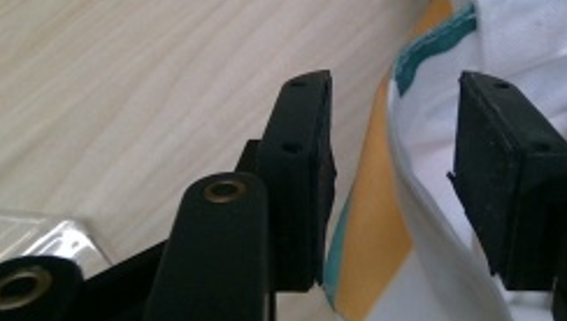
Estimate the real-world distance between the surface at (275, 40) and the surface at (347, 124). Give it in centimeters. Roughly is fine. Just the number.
5
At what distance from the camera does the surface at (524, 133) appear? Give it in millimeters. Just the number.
77
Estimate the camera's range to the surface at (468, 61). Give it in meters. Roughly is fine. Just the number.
0.14
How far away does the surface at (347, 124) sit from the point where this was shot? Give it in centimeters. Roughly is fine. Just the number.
20
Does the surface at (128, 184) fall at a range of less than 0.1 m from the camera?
Nope
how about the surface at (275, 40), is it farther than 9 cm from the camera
Yep
